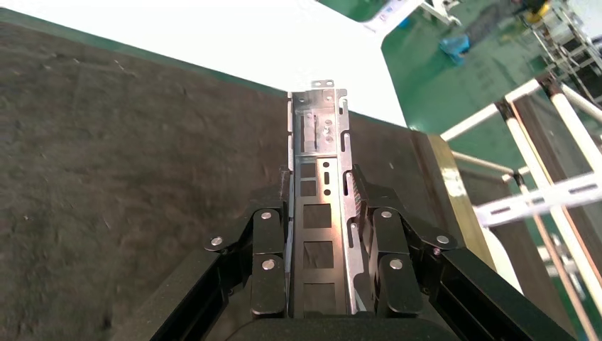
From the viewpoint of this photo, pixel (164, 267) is 17.3 cm away.
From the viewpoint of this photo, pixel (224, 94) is 24.4 cm away.
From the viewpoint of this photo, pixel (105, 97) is 19.7 cm away.
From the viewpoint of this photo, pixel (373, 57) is 67.7 cm away.
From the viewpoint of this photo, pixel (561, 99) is 86.1 cm away.
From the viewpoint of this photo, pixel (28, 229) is 15.2 cm away.
